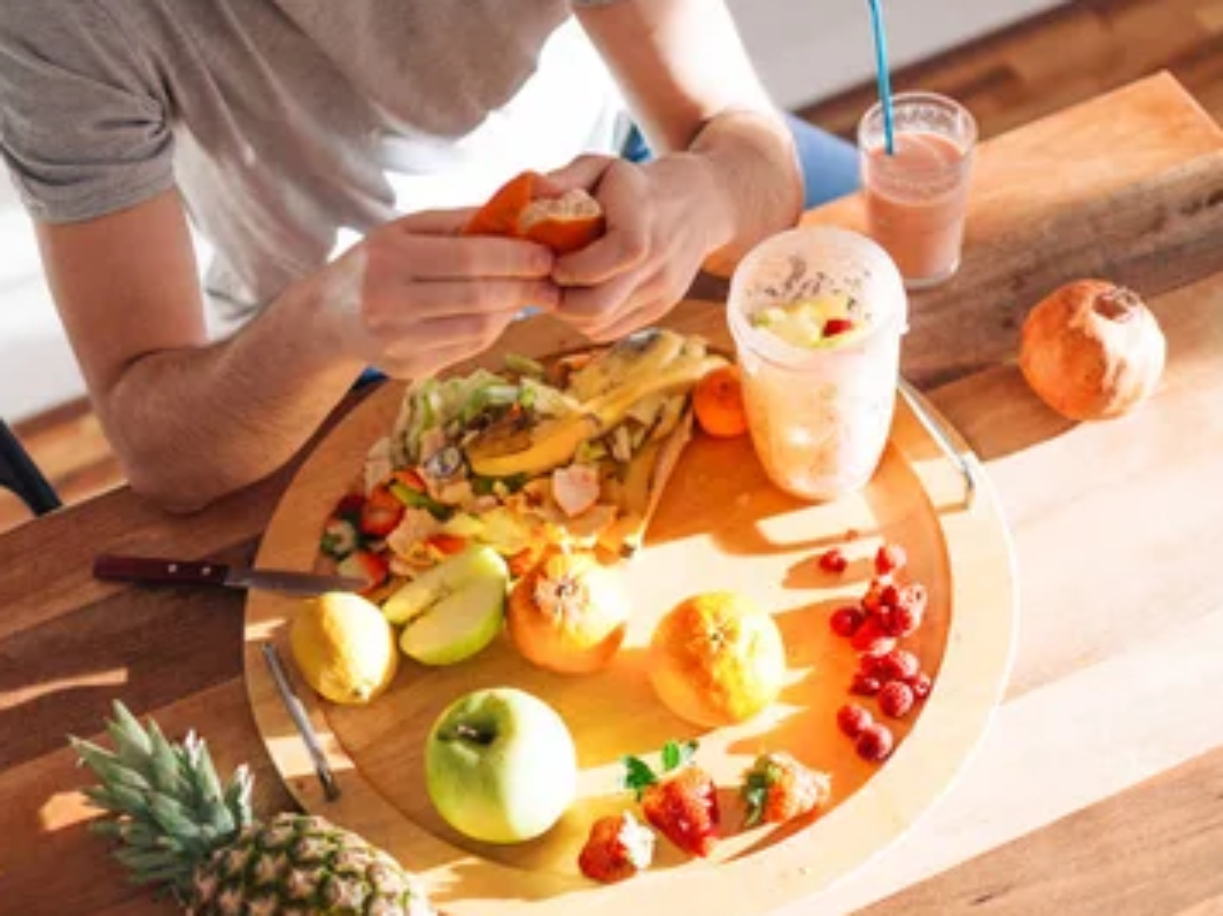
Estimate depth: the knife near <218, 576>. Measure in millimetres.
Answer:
~1487 mm
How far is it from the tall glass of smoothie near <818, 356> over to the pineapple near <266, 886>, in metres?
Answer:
~0.418 m
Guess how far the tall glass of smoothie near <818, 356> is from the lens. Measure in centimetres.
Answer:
~137.9 cm
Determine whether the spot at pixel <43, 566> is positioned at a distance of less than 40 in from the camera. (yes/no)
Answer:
No
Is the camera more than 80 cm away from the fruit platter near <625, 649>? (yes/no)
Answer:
Yes
